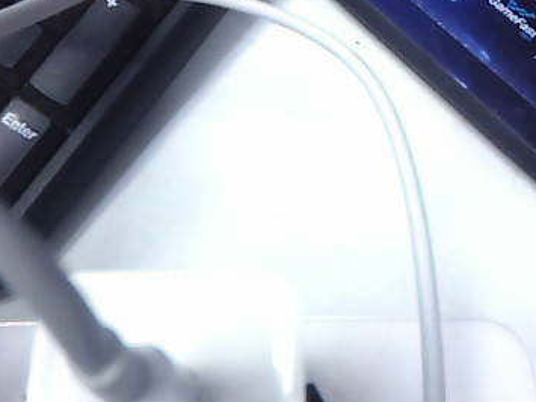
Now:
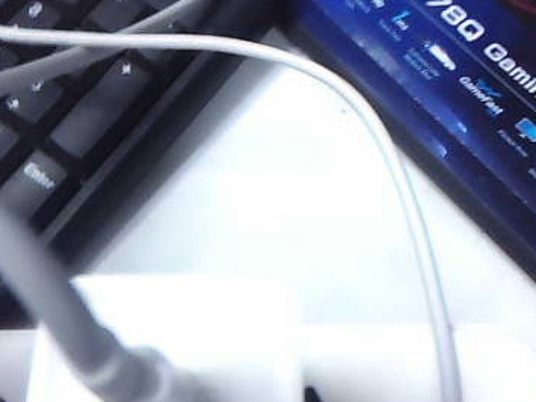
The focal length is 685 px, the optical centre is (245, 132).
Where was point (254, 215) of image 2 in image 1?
[263, 161]
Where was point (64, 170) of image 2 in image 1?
[46, 118]
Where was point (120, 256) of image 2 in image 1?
[113, 213]
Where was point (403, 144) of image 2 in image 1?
[427, 74]
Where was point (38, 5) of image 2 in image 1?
out of view
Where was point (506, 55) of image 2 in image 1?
out of view
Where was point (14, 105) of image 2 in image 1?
out of view
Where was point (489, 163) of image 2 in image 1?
[525, 93]
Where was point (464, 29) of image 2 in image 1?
out of view
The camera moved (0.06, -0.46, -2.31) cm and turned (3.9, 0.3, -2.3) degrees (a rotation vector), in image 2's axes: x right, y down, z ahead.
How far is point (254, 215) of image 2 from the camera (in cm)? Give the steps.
Match in image 1: (263, 161)
Lens distortion: small
Corrected for the turn = (263, 161) rotated by (-3.9, -0.3, 2.3) degrees = (257, 209)
Parallax in y = 209 - 215 = -6 px, too small to triangulate
Estimated depth ≈ 21.7 cm
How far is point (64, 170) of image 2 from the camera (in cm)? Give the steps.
Match in image 1: (46, 118)
Lens distortion: small
Corrected for the turn = (46, 118) rotated by (-3.9, -0.3, 2.3) degrees = (42, 157)
Parallax in x = 42 - 64 = -22 px
Pixels from centre = 42 - 245 = -203 px
Depth = (focal length * move right - pixels from centre * move ahead) / parallax = (685 * 0.06 - (-203) * (-2.31)) / (-22) = (41.1 - 468.93) / (-22) = -427.83 / (-22) = 19.4 cm
